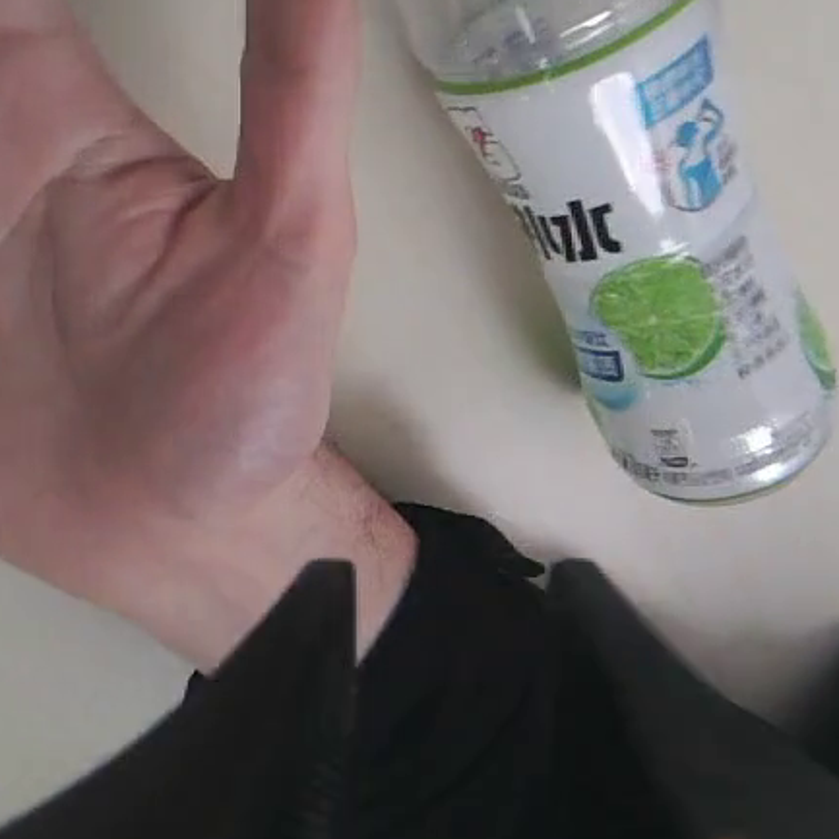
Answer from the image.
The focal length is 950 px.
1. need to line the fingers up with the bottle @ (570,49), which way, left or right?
right
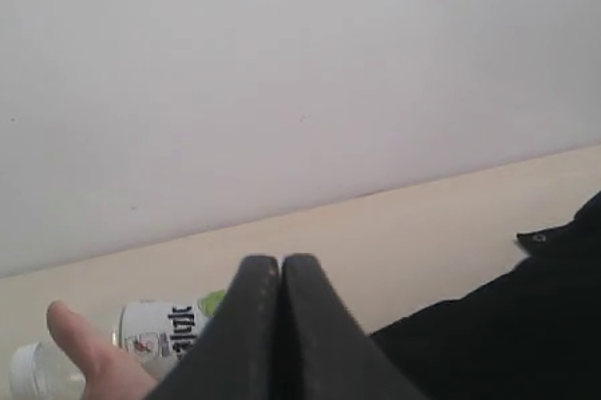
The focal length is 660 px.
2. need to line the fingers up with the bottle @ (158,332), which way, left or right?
left
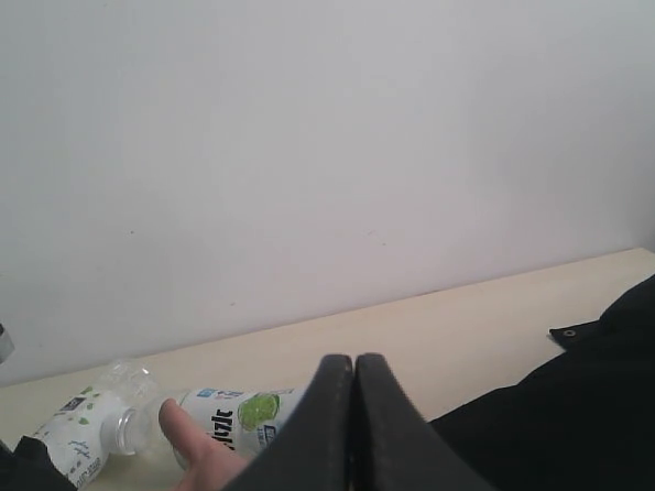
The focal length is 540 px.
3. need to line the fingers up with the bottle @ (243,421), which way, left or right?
left
